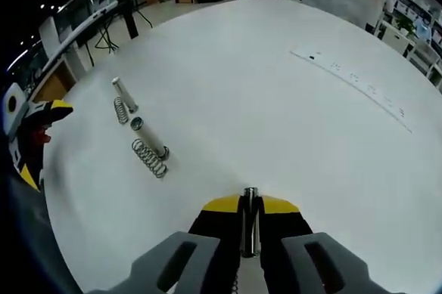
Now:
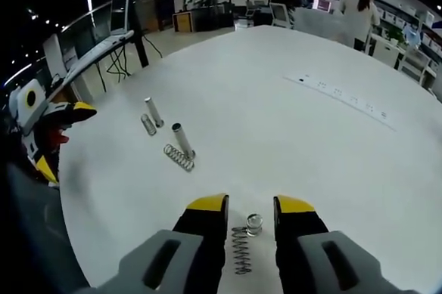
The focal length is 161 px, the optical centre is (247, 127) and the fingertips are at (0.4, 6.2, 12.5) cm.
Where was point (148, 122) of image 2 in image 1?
[121, 107]
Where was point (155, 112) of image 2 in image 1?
[127, 96]
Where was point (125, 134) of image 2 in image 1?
[97, 122]
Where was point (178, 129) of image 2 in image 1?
[139, 127]
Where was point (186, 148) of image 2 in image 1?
[156, 146]
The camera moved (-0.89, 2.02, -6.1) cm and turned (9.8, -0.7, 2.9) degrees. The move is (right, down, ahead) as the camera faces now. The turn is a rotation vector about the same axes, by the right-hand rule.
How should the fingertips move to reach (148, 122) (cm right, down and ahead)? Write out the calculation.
Match in image 1: (121, 107)
Lens distortion: too large to triangulate
Depth by eye ≈ 24.8 cm
Right of the camera ≈ -17.7 cm
Down from the camera ≈ -0.9 cm
Offset = (right, down, depth) − fingertips = (-17.7, -0.9, 24.8) − (0.4, 6.2, 12.5) = (-18.1, -7.1, 12.3) cm
Would the fingertips close on that exact spot? no
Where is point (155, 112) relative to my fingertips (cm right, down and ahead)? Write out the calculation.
Match in image 1: (127, 96)
Lens distortion: too large to triangulate
Depth by eye ≈ 23.2 cm
Right of the camera ≈ -15.2 cm
Down from the camera ≈ -2.5 cm
Offset = (right, down, depth) − fingertips = (-15.2, -2.5, 23.2) − (0.4, 6.2, 12.5) = (-15.6, -8.7, 10.7) cm
Would the fingertips close on that exact spot? no
